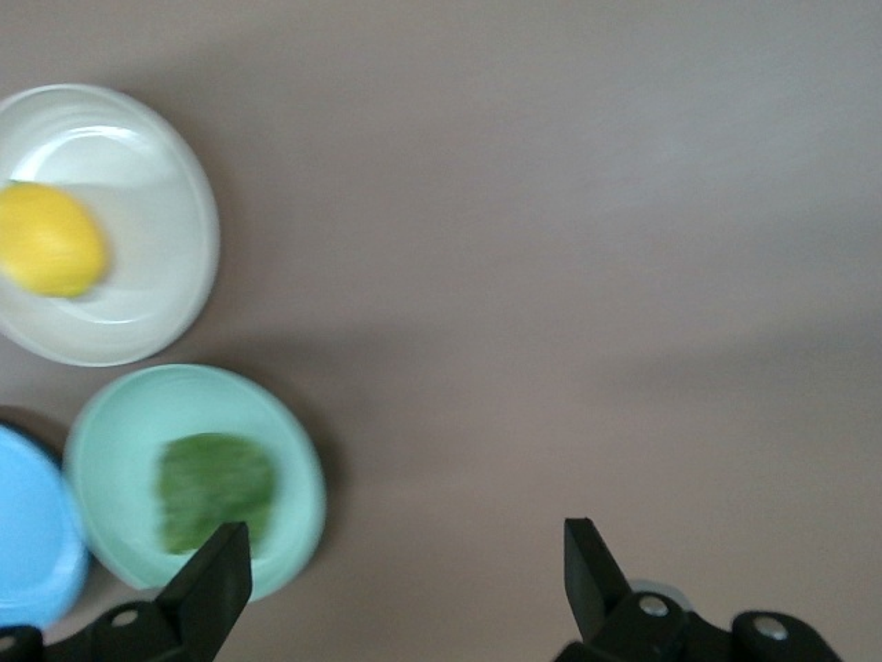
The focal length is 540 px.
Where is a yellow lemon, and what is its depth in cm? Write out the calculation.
Location: (53, 248)
Endpoints: (54, 188), (54, 295)
Apparent size = 295 − 188 = 107 px
Actual size ≈ 7.4 cm
Depth = focal length × actual size ÷ apparent size = 540 × 7.4 ÷ 107 = 37.3 cm
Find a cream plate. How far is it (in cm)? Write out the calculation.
Location: (87, 141)
Endpoints: (109, 90), (109, 364)
Apparent size = 364 − 90 = 274 px
Actual size ≈ 19.3 cm
Depth = focal length × actual size ÷ apparent size = 540 × 19.3 ÷ 274 = 38.0 cm
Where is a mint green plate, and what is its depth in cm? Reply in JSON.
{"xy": [152, 407], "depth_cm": 41.5}
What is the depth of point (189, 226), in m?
0.388
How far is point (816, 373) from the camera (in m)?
0.371
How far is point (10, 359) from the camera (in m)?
0.430
